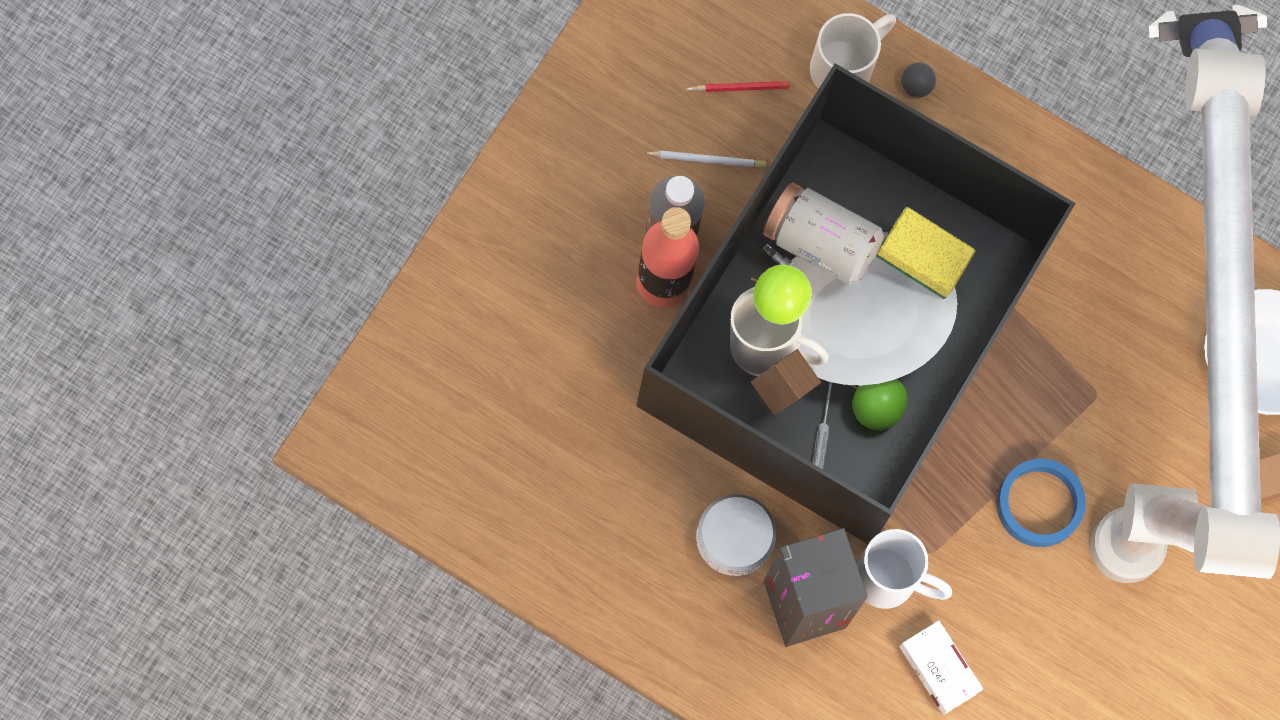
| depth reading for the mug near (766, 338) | 3.43 metres |
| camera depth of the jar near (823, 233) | 3.39 metres |
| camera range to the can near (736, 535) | 3.39 metres |
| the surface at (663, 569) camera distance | 3.41 metres |
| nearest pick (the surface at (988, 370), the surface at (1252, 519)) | The surface at (1252, 519) |
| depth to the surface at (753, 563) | 3.38 metres |
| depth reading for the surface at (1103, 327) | 3.51 metres |
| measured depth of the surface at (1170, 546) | 3.45 metres |
